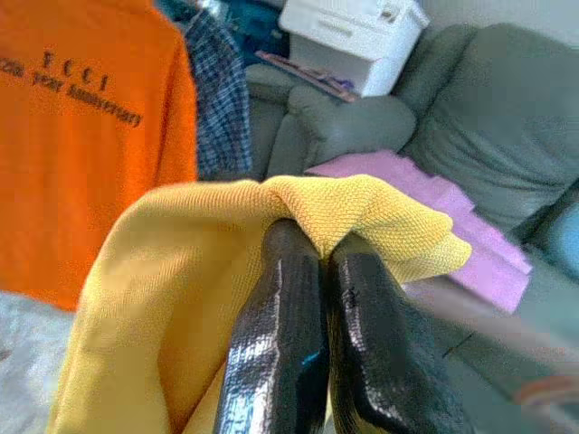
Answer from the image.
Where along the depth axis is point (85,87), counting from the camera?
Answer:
About 61.4 centimeters.
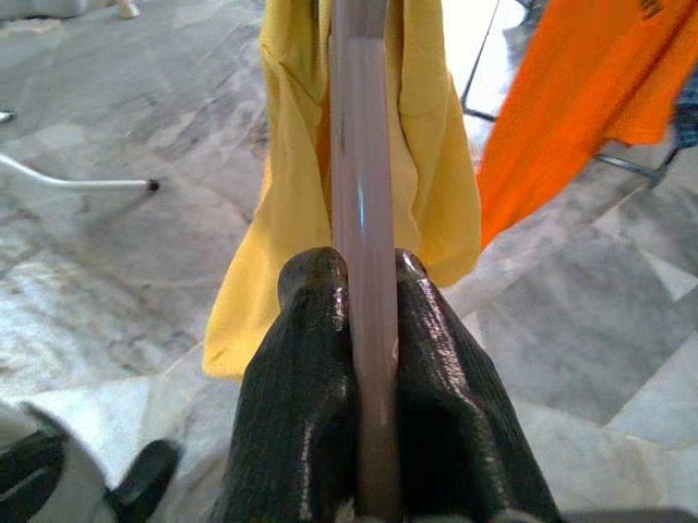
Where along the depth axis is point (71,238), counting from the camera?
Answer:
About 99.3 centimeters.
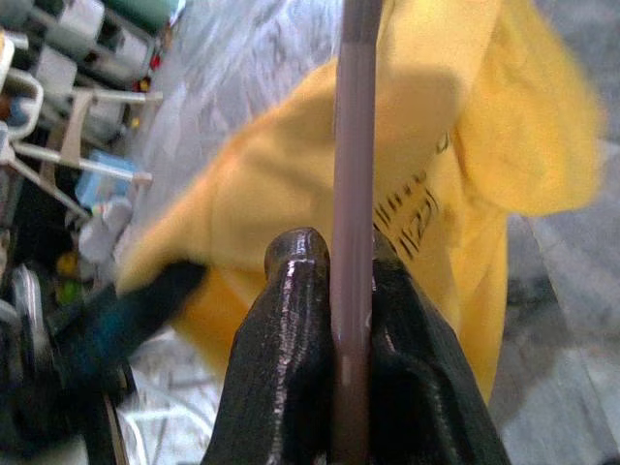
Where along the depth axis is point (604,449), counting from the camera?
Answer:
About 61.3 centimeters.
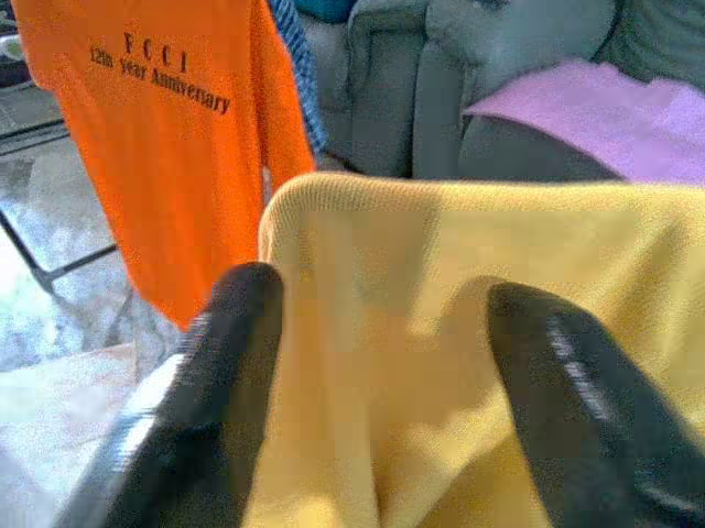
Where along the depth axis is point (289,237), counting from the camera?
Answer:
About 11.3 centimeters.
